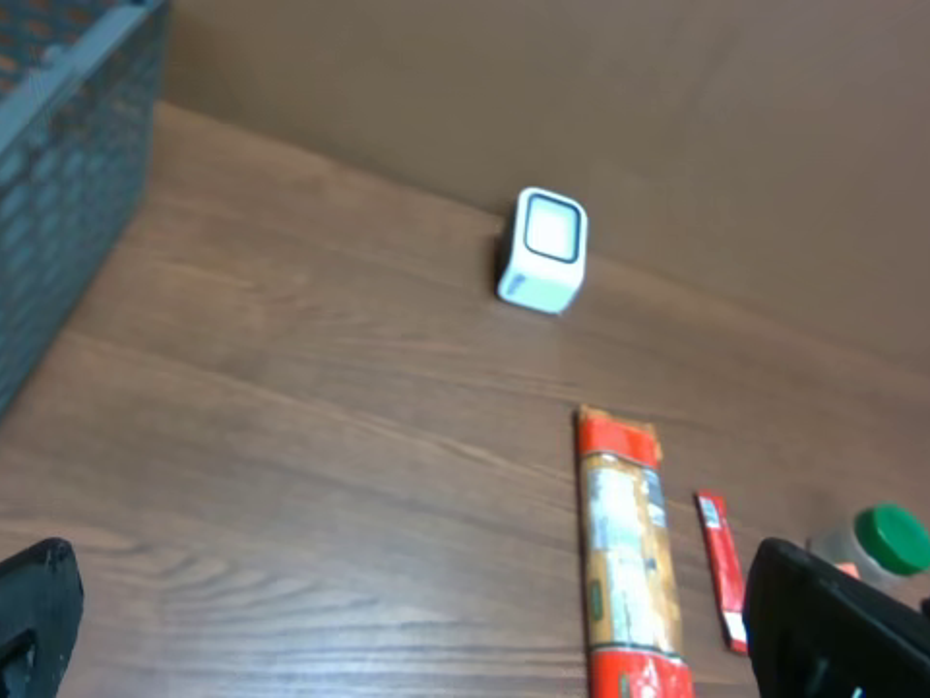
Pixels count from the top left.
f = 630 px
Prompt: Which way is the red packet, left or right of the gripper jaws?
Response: right

